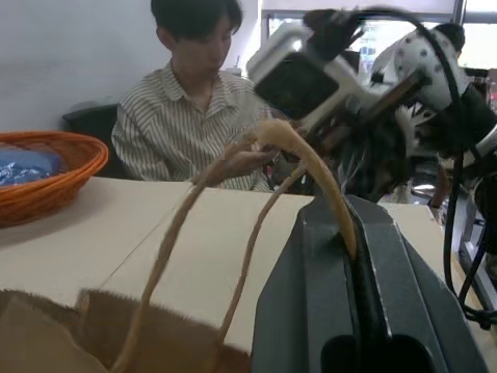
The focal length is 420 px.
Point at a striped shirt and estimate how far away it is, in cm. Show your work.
Pixel: (164, 139)
Opposite edges: (148, 76), (214, 158)
Size in pixels = sqrt((214 - 148)**2 + (158 - 76)**2) = 105 px
Real size ~ 25.4 cm
Distance from the camera = focal length * real size / size in pixels = 420 * 25.4 / 105 = 101.6 cm
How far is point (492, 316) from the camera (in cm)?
40.6
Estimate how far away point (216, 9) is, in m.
0.892
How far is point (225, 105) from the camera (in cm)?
103.0
